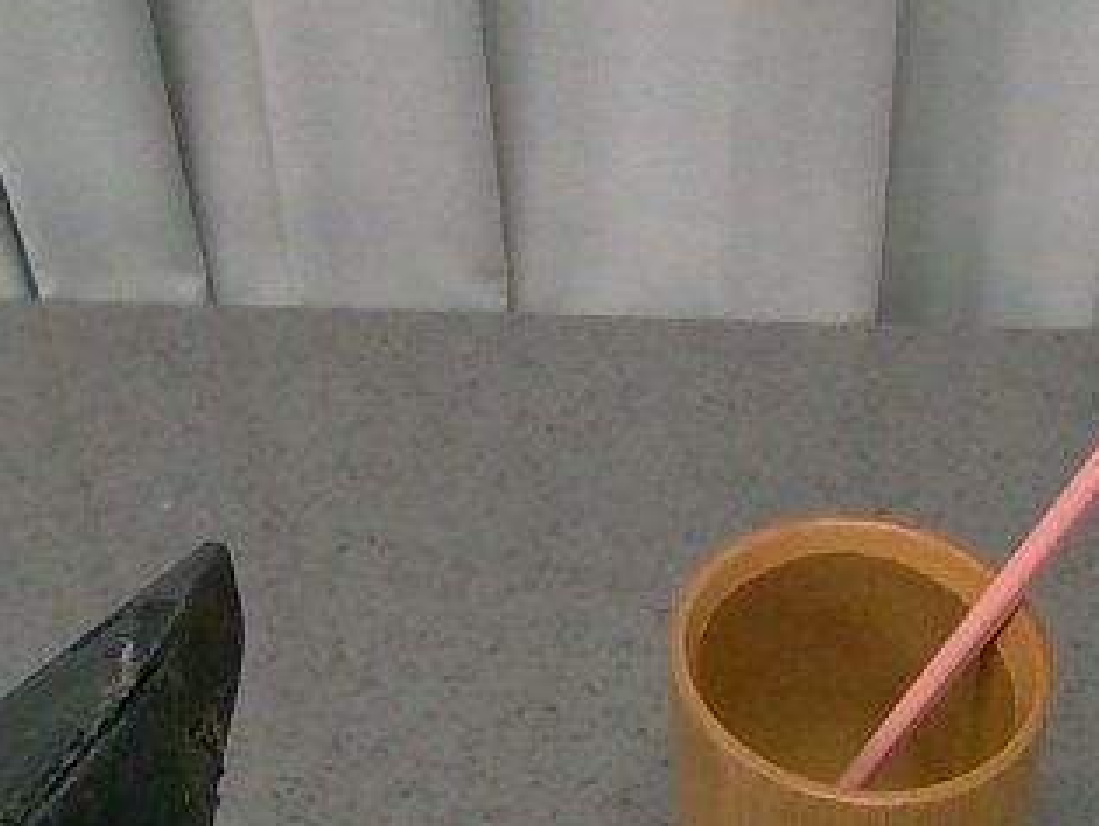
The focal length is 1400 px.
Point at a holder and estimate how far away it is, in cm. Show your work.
Location: (859, 806)
Edges: (677, 805), (1030, 805)
Size in pixels = 1030 - 677 = 353 px
Actual size ~ 7.4 cm
Distance from the camera = focal length * actual size / size in pixels = 1400 * 7.4 / 353 = 29.3 cm
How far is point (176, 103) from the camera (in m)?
0.619
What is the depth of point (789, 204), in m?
0.615
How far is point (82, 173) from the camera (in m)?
0.610
